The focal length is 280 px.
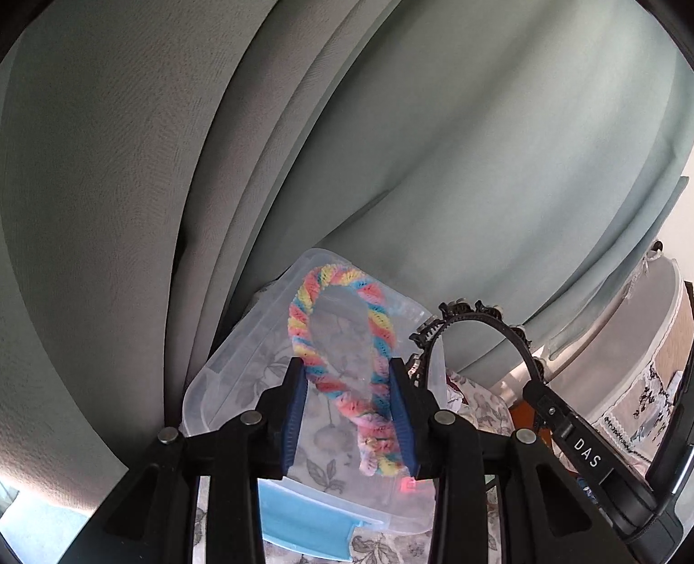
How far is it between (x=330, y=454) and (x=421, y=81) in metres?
0.543

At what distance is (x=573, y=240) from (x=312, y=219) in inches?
18.14

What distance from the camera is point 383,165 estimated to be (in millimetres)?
413

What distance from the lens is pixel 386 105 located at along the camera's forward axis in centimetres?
34.6

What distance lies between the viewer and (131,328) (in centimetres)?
14.7

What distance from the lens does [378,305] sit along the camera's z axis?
142 mm

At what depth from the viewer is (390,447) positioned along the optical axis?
11.0cm

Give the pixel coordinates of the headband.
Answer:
[481,320]

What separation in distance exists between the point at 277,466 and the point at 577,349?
751 millimetres

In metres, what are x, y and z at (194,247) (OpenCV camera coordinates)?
(-0.126, -0.029, 0.205)

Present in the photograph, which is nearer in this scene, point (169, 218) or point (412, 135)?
point (169, 218)

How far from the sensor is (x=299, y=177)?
0.418 metres

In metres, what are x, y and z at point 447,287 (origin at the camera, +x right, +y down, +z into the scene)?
(0.185, 0.009, 0.489)

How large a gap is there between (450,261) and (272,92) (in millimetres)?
390

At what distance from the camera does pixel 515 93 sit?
0.928ft

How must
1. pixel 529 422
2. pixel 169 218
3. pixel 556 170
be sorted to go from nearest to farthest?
1. pixel 169 218
2. pixel 556 170
3. pixel 529 422

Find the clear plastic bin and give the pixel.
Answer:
(237,372)

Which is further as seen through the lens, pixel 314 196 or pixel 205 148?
pixel 314 196

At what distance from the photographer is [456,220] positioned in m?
0.410
